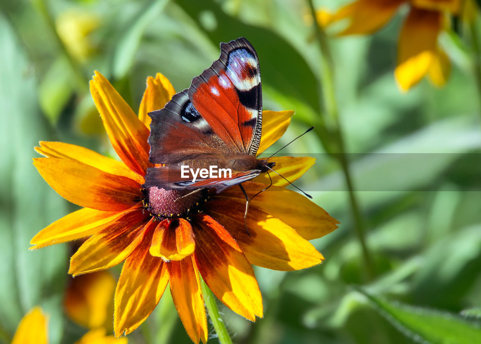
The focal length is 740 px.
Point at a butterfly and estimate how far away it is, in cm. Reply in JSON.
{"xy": [211, 125], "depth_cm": 20.4}
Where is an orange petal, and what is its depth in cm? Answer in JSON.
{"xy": [286, 208], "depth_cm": 20.4}
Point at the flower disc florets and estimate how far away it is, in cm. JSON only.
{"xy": [173, 202], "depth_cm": 20.5}
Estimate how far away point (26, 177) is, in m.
0.26
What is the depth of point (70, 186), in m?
0.20
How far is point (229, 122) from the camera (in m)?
0.20
